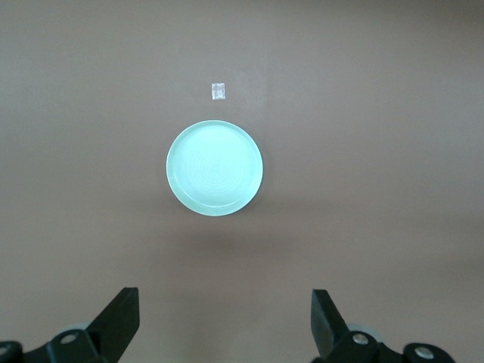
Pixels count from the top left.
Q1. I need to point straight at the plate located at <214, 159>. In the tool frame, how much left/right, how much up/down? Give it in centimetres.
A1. left by 4.9; up by 7.6

